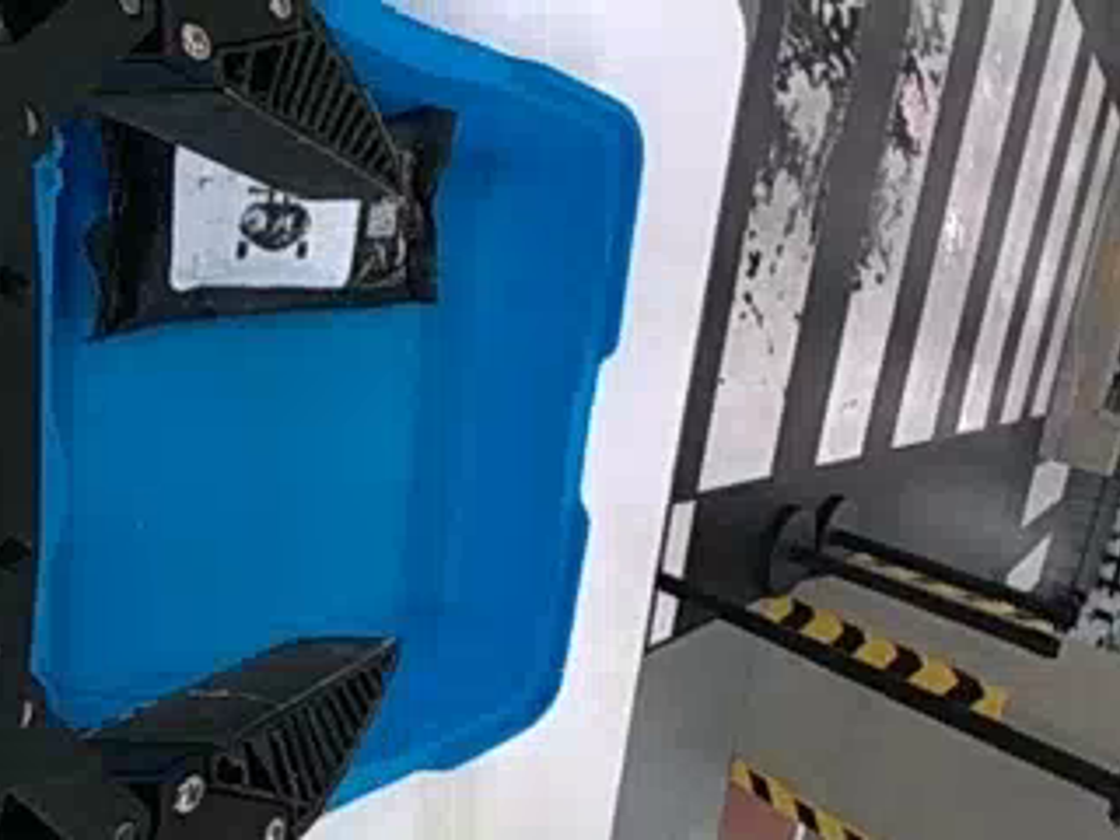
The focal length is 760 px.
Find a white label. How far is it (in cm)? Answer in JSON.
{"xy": [257, 239], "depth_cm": 26.6}
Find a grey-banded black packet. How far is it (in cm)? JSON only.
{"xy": [208, 246], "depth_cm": 25.6}
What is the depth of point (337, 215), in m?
0.287
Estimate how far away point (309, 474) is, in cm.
34.4
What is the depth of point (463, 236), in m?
0.381
